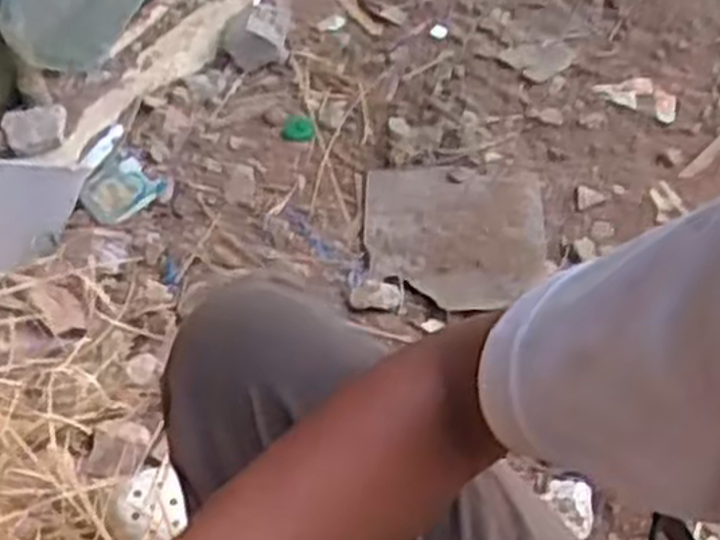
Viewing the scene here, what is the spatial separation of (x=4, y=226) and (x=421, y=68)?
58.7 centimetres

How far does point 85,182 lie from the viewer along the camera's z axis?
3.876 feet

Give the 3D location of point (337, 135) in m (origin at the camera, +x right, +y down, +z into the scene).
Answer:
(-0.029, -0.169, 1.301)

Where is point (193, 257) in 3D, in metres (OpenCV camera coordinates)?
(-0.190, -0.013, 1.164)

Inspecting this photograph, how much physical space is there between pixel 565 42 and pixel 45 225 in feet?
2.521

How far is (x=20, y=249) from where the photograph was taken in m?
1.117

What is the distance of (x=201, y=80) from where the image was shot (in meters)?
1.325

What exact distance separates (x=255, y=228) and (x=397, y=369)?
76.0 centimetres

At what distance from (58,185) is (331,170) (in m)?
0.329

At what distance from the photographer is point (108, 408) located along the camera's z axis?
100.2 cm

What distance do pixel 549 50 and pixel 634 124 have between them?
0.594ft

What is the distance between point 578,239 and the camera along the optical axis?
121.8 cm

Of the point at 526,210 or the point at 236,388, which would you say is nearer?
the point at 236,388

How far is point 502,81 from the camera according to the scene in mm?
1374

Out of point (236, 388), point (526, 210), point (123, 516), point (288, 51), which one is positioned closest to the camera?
point (236, 388)

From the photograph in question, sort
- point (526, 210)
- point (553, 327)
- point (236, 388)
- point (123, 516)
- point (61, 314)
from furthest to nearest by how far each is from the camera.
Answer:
point (526, 210) > point (61, 314) > point (123, 516) > point (236, 388) > point (553, 327)

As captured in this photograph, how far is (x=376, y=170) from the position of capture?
1.267m

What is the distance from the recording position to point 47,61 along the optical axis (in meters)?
1.260

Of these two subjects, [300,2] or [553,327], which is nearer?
[553,327]

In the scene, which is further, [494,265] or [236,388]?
[494,265]

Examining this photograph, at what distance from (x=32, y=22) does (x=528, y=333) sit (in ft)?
3.233

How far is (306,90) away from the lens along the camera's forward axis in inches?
52.49

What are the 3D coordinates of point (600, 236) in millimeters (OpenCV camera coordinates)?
(291, -40, 1224)
